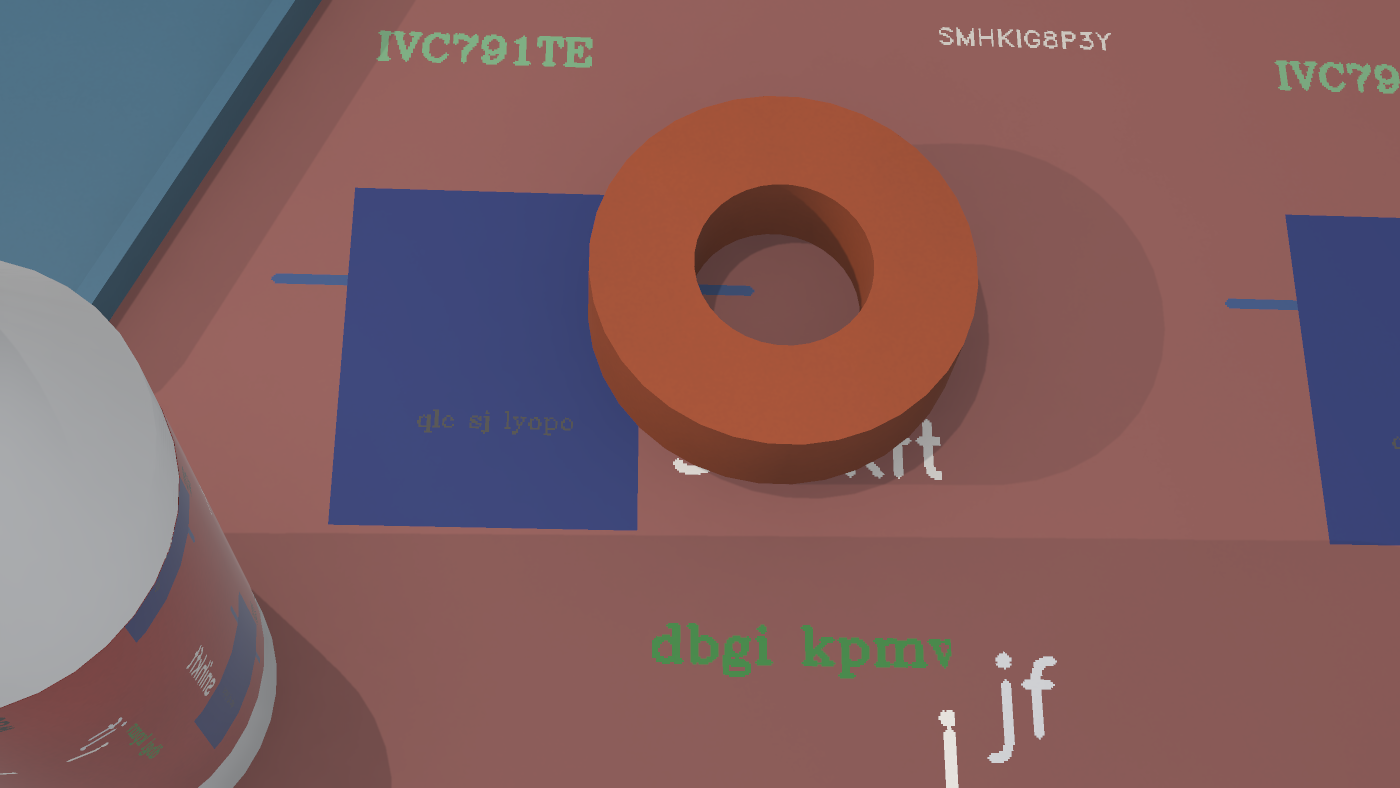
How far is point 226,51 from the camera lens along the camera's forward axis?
37.4 cm

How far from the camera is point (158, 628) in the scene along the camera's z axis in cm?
25.1

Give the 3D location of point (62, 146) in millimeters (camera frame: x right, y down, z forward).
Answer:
(-119, -46, 364)

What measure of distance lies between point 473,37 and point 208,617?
152mm

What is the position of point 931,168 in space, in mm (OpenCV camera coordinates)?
(42, -41, 354)

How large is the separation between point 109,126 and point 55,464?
16.4 centimetres

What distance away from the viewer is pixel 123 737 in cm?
26.6

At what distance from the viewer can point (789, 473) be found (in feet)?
1.127

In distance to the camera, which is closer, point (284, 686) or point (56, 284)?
point (56, 284)

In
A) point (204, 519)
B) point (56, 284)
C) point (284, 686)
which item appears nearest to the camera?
point (56, 284)

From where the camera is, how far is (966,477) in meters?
0.351

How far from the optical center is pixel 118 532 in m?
0.227

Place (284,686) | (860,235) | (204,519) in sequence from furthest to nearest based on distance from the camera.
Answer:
1. (860,235)
2. (284,686)
3. (204,519)

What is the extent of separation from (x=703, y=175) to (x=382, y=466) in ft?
0.254

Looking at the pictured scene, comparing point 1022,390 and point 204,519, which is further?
point 1022,390

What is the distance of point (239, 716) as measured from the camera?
11.97 inches

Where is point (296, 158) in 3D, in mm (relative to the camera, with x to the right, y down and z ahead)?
(-76, -45, 369)

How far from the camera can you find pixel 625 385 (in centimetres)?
34.2

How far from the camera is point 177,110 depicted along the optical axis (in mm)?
368

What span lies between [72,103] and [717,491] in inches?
5.61

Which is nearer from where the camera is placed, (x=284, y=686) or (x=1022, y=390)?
(x=284, y=686)

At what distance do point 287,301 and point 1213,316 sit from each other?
6.79 inches

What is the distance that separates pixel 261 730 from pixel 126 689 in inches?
2.74
